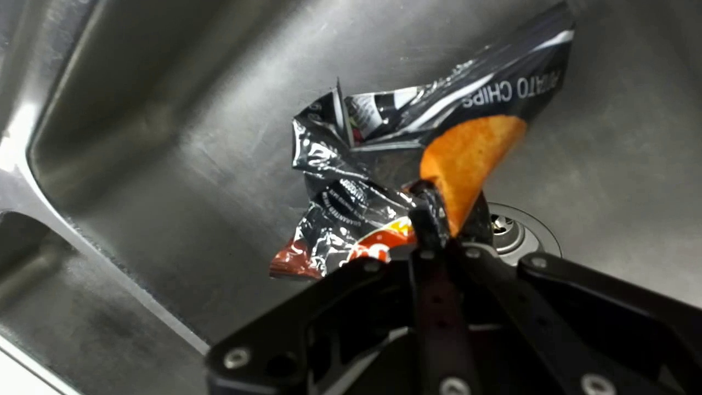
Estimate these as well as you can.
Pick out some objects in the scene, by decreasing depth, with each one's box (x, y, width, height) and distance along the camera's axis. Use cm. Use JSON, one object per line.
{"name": "metal sink drain", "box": [488, 203, 74, 63], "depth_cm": 35.1}
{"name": "stainless steel sink", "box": [0, 0, 702, 394], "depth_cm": 33.3}

